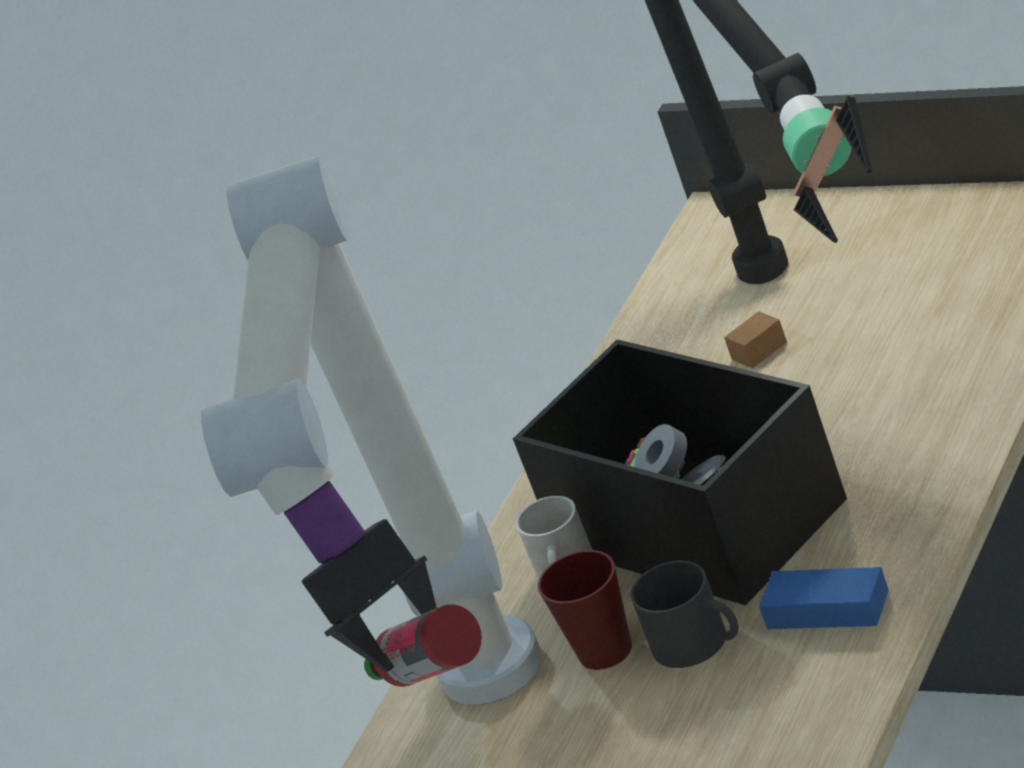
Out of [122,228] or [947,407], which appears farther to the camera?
[122,228]

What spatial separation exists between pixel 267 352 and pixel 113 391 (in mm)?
3187

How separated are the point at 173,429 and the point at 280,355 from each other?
9.800 ft

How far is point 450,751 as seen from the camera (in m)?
3.65

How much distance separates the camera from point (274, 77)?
7.25 m

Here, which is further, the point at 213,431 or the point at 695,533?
the point at 695,533

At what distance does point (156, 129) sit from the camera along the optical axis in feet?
23.72

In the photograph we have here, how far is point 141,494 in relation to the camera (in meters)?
6.04

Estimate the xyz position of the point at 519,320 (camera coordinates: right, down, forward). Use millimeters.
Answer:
(14, -120, 6109)

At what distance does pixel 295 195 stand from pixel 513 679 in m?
0.70

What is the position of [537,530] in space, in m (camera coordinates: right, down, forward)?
(0.030, 0.172, 3.809)

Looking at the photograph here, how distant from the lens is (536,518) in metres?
3.80

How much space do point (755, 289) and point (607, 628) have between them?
2.375ft

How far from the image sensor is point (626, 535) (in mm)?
3768

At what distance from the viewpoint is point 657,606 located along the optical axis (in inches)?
145.00

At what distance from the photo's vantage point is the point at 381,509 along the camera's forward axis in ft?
18.86

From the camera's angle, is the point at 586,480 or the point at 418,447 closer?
the point at 418,447
